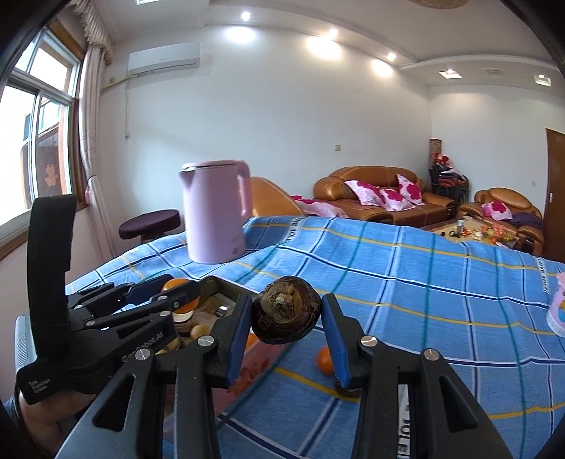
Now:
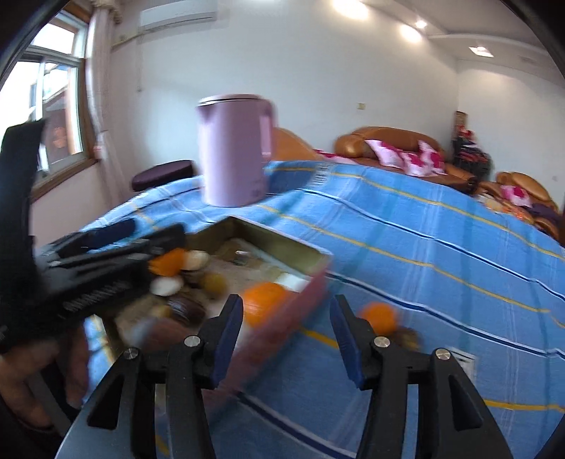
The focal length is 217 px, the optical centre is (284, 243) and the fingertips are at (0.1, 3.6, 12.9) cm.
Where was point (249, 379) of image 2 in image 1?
[229, 406]
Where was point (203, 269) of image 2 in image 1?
[190, 321]
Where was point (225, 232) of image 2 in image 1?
[208, 288]
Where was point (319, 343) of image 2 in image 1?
[287, 378]
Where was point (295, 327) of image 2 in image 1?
[266, 366]
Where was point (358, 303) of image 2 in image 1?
[320, 344]
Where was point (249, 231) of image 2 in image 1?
[227, 287]
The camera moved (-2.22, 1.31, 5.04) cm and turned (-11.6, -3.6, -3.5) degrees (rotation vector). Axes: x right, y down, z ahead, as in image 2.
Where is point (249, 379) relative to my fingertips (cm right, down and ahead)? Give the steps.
In image 1: (229, 406)
Lens distortion: too large to triangulate
Depth ≈ 14.1 cm
Right of the camera ≈ -2.7 cm
Down from the camera ≈ 10.5 cm
Offset = (right, down, depth) - fingertips = (-2.7, 10.5, 14.1) - (0.1, 3.6, 12.9) = (-2.8, 6.9, 1.2) cm
Is that point where the fingertips would close? no
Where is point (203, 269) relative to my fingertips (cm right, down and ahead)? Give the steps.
In image 1: (190, 321)
Lens distortion: too large to triangulate
Depth ≈ 21.6 cm
Right of the camera ≈ -8.6 cm
Down from the camera ≈ 2.8 cm
Offset = (right, down, depth) - fingertips = (-8.6, 2.8, 21.6) - (0.1, 3.6, 12.9) = (-8.7, -0.8, 8.7) cm
Is that point where the fingertips would close? no
